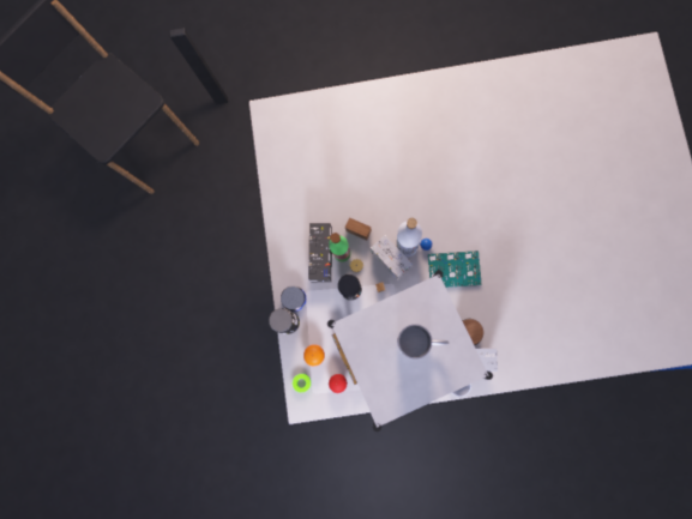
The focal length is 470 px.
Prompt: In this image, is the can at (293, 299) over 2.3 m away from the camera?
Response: no

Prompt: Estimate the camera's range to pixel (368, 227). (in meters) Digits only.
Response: 1.57

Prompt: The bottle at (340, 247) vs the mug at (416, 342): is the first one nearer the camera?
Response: no

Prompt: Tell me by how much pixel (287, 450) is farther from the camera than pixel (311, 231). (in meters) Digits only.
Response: 0.82

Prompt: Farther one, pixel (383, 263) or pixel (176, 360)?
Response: pixel (176, 360)

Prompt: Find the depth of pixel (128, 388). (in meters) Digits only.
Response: 2.52

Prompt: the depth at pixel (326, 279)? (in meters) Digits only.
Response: 1.54

